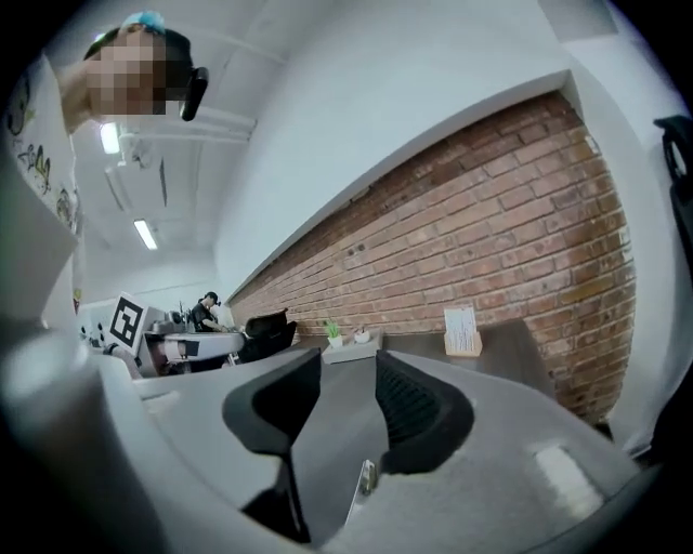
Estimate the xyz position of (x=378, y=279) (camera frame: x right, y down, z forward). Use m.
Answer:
(0.144, 0.040, 0.743)

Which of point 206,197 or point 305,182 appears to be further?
point 206,197

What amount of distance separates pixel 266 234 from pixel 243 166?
40.99 inches

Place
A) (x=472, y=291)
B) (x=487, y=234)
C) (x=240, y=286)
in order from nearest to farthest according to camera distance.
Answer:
(x=487, y=234) → (x=472, y=291) → (x=240, y=286)

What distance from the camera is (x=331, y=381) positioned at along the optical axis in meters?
0.49

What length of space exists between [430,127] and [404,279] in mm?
558

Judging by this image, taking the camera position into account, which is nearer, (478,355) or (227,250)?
(478,355)

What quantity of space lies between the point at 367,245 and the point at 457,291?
16.85 inches

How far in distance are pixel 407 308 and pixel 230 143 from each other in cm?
214.5

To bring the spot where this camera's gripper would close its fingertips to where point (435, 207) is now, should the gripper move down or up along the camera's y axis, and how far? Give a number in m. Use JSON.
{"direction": "up", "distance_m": 0.286}

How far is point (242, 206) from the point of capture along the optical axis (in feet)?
4.97

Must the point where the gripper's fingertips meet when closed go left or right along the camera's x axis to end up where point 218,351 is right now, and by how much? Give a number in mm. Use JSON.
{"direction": "left", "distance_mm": 152}

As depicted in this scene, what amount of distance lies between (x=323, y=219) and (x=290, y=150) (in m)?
0.49

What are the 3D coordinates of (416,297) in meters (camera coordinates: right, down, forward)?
(0.282, 0.107, 0.635)

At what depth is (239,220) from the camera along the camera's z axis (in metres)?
1.60

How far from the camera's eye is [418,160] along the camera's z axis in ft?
1.76

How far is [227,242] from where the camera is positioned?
2124mm

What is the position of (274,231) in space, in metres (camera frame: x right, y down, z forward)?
(-0.501, -0.276, 1.063)

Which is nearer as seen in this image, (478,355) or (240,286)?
(478,355)

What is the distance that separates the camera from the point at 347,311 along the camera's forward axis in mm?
904

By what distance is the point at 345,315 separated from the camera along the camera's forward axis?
912 mm

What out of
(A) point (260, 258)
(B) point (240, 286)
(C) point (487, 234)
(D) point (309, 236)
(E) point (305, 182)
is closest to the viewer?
(C) point (487, 234)

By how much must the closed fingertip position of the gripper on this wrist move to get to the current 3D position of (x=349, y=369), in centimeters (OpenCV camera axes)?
(1.5, 30.2, 43.1)

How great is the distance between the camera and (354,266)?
0.82 meters

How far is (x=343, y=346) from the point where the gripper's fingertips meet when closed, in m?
0.60

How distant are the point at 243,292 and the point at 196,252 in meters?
2.31

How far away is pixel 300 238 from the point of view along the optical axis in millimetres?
1094
